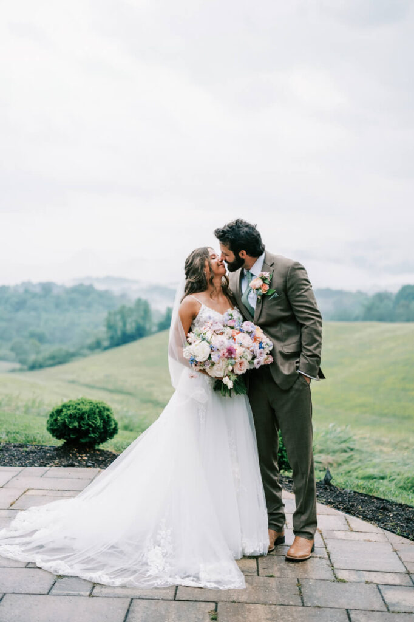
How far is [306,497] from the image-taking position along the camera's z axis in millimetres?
3777

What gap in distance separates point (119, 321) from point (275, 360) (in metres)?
15.0

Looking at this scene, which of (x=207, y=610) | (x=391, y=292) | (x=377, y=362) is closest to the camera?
(x=207, y=610)

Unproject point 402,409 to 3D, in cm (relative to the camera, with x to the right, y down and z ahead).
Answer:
(369, 185, 1073)

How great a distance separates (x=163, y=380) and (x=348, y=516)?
1035cm

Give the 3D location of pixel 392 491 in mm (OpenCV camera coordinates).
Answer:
(1897, 1841, 5809)

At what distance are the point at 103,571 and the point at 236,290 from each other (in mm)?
1977

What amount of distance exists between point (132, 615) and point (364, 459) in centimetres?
545

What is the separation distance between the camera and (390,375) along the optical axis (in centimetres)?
1213

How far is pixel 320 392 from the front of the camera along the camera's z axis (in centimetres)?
1237

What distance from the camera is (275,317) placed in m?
3.74

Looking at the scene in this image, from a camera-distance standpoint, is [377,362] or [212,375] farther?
[377,362]

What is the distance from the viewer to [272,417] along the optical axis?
3.89m

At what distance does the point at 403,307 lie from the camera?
52.6ft

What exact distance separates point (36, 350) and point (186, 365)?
15.7 m

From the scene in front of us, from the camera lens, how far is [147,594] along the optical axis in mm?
3156

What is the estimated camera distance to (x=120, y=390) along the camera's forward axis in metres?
14.4

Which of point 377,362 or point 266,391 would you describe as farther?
point 377,362

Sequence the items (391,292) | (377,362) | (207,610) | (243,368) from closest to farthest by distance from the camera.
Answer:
(207,610)
(243,368)
(377,362)
(391,292)

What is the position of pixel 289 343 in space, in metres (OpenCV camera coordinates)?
(0.54, 0.21, 3.74)

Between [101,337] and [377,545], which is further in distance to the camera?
[101,337]

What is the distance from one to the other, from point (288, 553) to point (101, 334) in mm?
15058

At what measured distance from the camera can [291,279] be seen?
3691 millimetres
